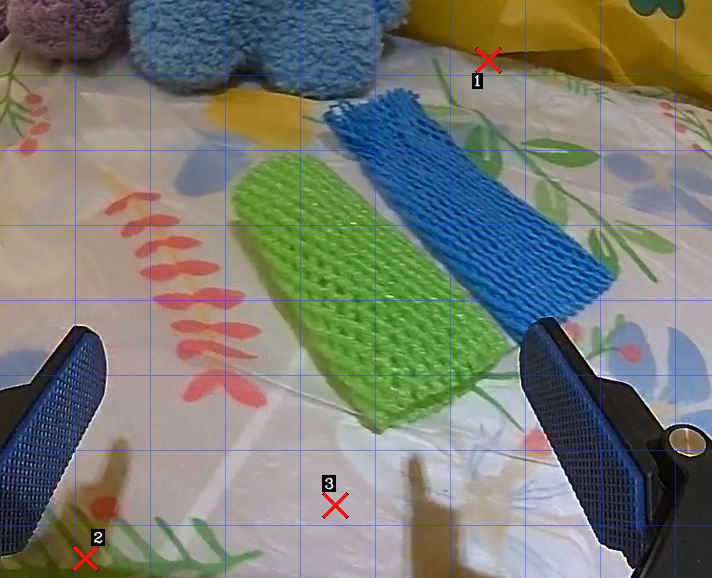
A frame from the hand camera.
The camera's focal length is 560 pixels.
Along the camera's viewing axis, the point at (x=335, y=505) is 0.17 metres out.
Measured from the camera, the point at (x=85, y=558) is 0.14 metres away.
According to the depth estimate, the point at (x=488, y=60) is 0.39 metres from the camera.
